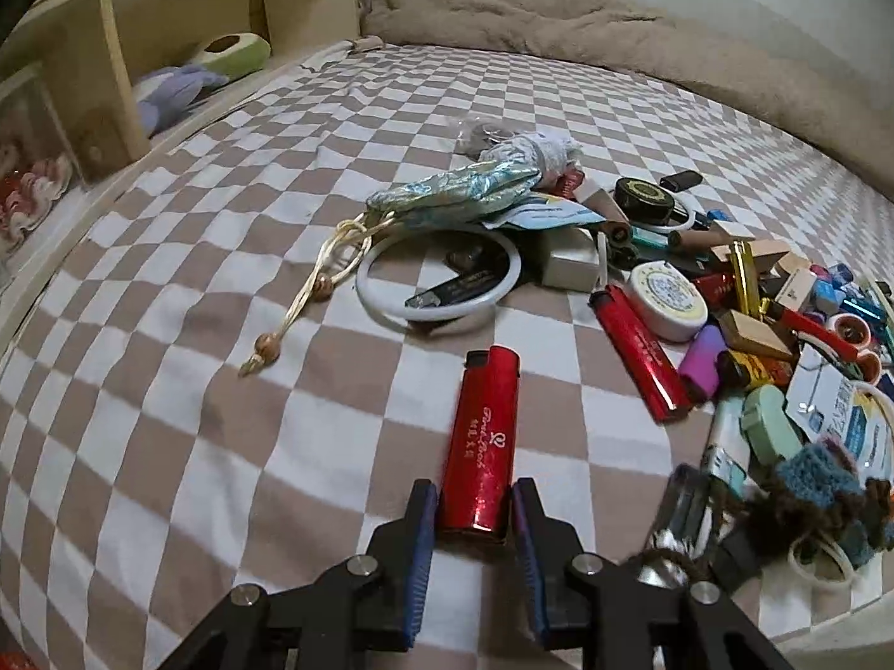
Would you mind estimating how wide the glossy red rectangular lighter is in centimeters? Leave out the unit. 2.3
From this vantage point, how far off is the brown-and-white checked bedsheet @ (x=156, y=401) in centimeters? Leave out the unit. 13.5
